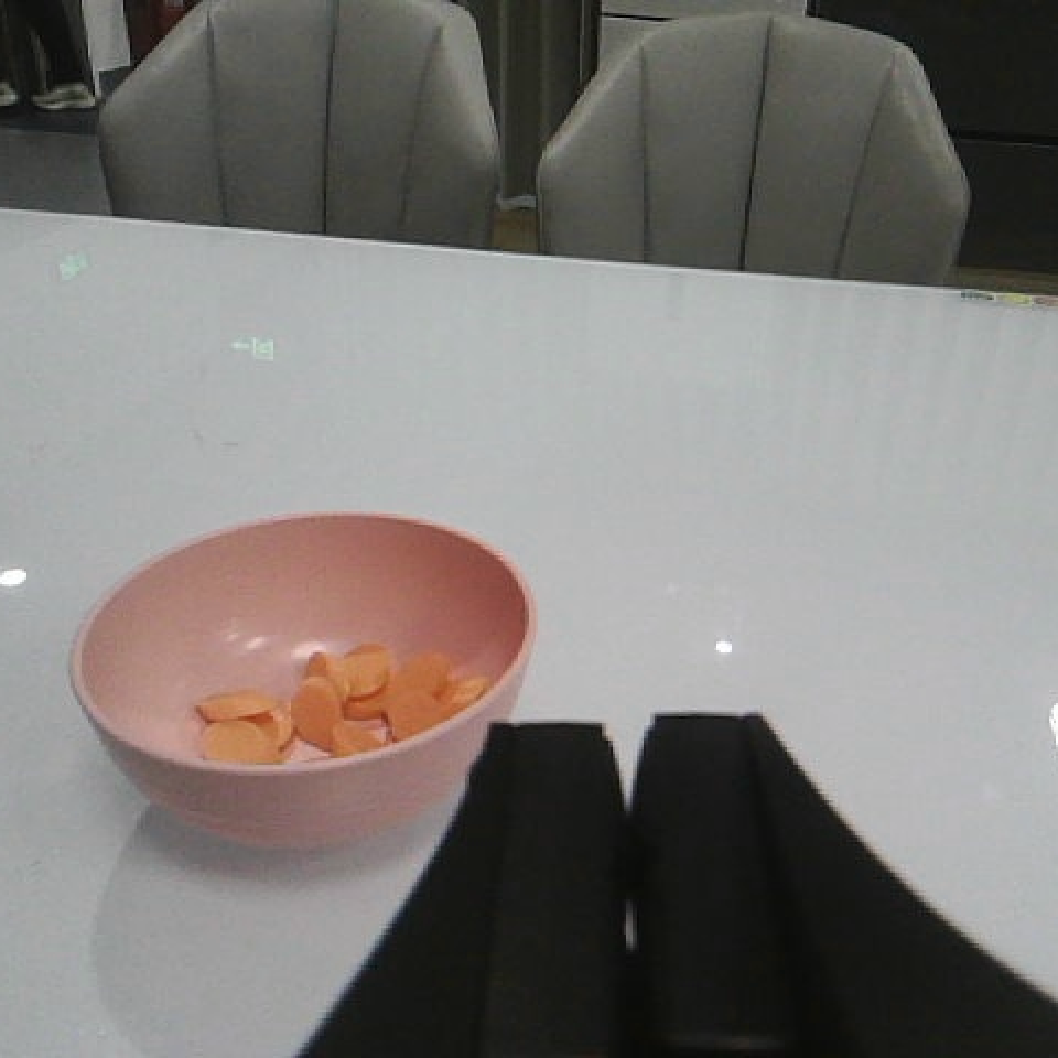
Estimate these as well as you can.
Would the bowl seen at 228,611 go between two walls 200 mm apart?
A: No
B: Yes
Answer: B
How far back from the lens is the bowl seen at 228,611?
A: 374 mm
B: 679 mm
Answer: A
